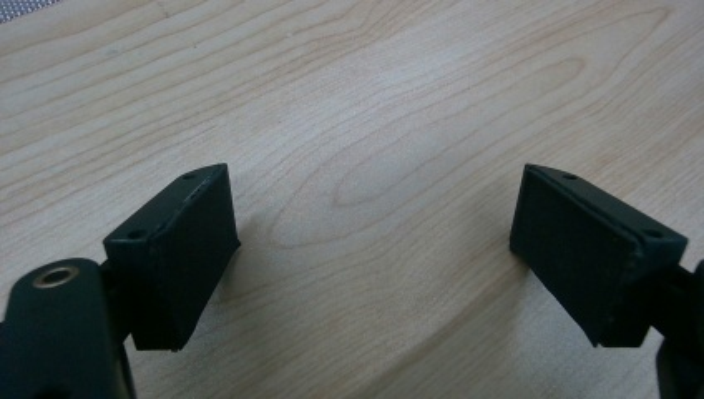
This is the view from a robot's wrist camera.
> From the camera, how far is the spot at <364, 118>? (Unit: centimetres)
11.9 cm.
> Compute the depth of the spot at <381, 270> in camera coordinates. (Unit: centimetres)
9.9 cm.
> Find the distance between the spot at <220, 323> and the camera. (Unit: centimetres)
9.3 cm.
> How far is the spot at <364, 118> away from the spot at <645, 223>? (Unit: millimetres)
80 mm.
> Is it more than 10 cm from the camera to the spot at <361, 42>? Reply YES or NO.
YES.
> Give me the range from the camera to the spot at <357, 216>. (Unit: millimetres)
105 mm.
